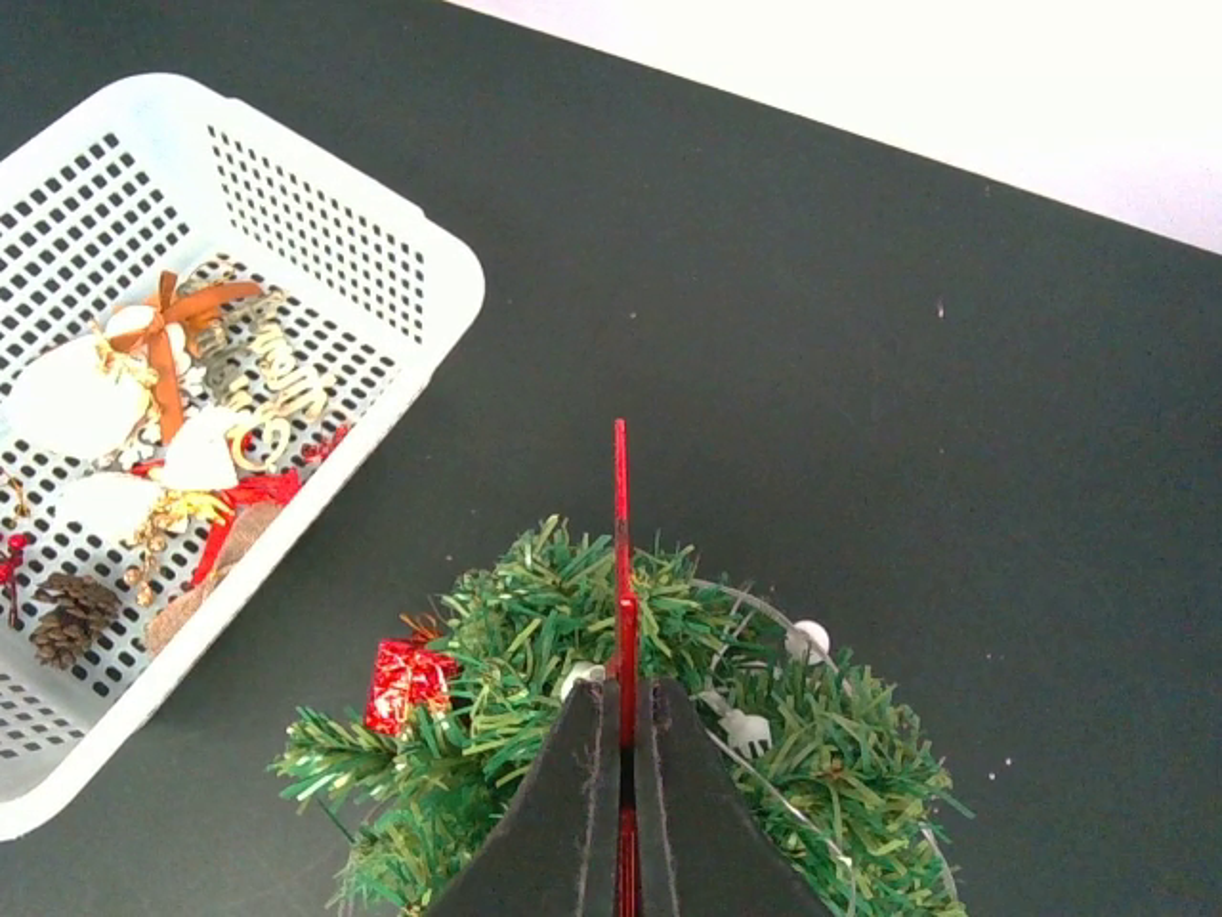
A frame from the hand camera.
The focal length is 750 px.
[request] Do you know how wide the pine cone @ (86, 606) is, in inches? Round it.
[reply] I'd estimate 2 inches.
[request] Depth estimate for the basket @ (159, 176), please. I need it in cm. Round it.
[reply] About 46 centimetres.
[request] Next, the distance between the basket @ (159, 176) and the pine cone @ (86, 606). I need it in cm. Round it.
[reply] Looks like 26 centimetres.
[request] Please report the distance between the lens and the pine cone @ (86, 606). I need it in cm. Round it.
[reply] Its depth is about 39 centimetres.
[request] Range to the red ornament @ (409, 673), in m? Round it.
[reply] 0.27 metres.
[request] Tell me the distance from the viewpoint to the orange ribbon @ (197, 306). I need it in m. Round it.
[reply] The camera is 0.46 metres from the orange ribbon @ (197, 306).
